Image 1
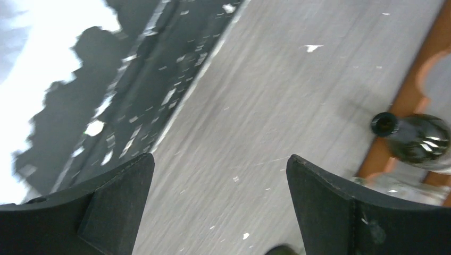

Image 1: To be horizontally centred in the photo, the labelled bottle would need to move left.
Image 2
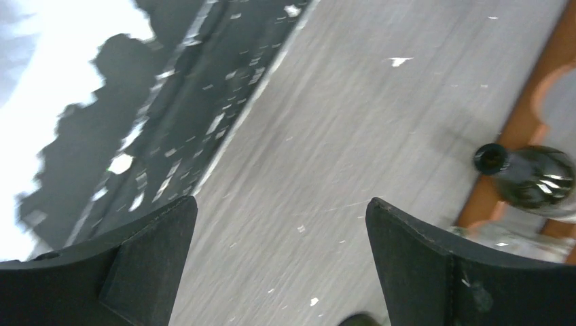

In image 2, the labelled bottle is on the right.
